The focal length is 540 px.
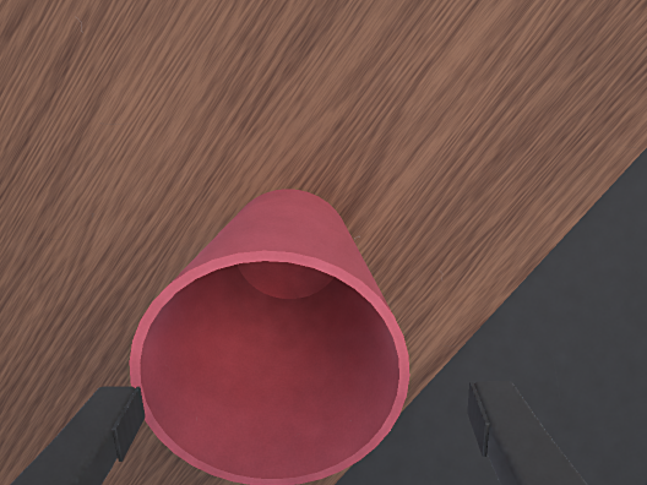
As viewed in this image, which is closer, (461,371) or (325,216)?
(325,216)

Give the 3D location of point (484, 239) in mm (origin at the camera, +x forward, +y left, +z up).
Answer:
(257, -78, 1)

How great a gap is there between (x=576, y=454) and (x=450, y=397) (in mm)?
88

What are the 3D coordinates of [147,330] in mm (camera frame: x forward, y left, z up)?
(153, 49, -25)

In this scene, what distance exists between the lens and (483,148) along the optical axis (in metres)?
0.24

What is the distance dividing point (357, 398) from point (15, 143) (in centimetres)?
18.3

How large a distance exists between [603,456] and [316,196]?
0.23 metres

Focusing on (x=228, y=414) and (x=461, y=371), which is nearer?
(x=228, y=414)

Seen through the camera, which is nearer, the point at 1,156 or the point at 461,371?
the point at 1,156

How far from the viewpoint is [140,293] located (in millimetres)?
266

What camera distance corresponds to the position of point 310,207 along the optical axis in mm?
213

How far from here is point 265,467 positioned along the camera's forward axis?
0.581ft

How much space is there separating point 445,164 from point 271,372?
119 millimetres

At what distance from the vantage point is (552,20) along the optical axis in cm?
22.1

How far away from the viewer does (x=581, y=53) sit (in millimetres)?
226

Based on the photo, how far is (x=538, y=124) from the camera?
0.777ft

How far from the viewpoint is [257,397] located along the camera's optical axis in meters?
0.20

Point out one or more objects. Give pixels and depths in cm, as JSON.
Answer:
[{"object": "cup", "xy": [272, 349], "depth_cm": 22.9}]
